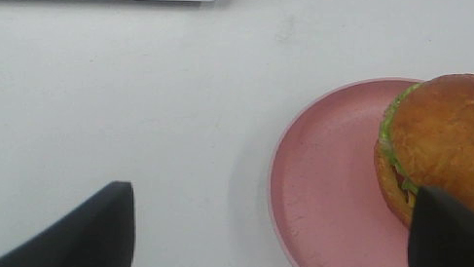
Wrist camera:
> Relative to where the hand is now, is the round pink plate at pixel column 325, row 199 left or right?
Right, I think.
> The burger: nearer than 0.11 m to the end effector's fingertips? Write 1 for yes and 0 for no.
0
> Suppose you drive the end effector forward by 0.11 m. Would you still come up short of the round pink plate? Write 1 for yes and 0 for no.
1
